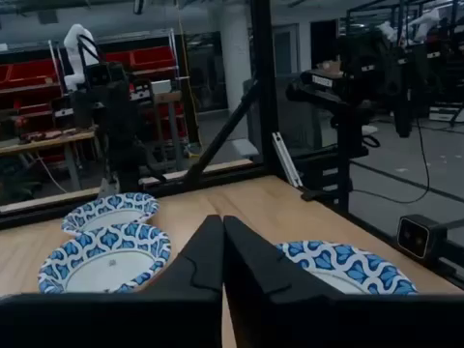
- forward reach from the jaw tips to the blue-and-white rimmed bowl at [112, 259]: 332 mm
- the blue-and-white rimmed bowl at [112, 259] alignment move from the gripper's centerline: 155 mm left / 242 mm down
